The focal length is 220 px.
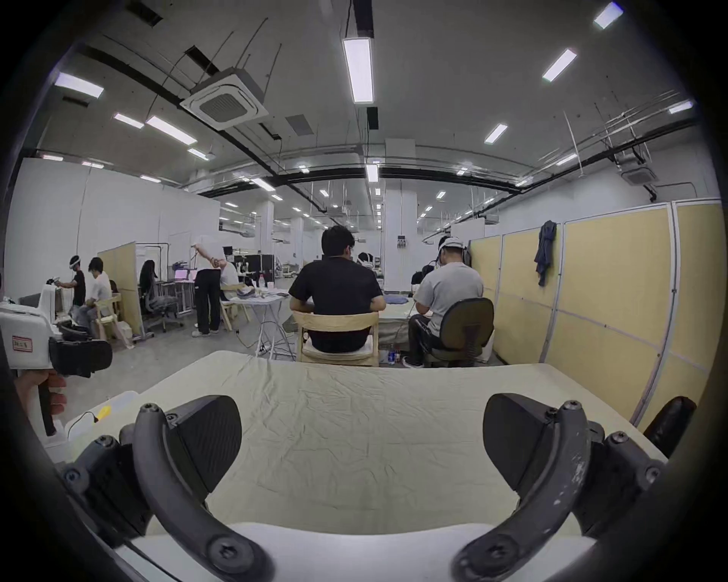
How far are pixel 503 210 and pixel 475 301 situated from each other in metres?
9.01

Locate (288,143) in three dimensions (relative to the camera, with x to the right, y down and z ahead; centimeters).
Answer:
(-257.3, -501.2, 587.2)

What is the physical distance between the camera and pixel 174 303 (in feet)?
8.94

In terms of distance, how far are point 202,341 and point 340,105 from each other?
5.96m

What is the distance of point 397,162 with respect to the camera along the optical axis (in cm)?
592.2

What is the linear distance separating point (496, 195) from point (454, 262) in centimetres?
727.7

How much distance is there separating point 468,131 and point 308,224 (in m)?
6.61

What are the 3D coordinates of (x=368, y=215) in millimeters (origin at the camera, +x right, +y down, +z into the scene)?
(160, -2844, 7676)

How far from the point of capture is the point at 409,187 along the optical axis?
615.4 centimetres

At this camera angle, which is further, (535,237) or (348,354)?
(535,237)

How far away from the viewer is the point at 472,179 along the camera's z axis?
5433 millimetres

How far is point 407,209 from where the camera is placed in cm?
626.9

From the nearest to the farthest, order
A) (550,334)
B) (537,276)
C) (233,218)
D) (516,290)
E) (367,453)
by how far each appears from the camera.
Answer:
(367,453) < (550,334) < (537,276) < (516,290) < (233,218)

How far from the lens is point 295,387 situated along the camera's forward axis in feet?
2.68

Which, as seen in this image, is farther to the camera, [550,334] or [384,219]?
[384,219]

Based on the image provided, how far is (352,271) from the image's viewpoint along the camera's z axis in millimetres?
1277

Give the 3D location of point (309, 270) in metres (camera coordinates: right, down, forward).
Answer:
(-0.323, -0.128, 1.246)

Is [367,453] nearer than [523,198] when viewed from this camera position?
Yes

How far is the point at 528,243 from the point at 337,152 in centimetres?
592.1

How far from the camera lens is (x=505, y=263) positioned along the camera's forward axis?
6.597 ft

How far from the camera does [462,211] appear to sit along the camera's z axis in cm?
737.0

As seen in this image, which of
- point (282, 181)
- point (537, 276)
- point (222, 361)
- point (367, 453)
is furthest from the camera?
point (282, 181)

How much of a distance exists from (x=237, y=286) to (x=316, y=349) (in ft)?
7.53
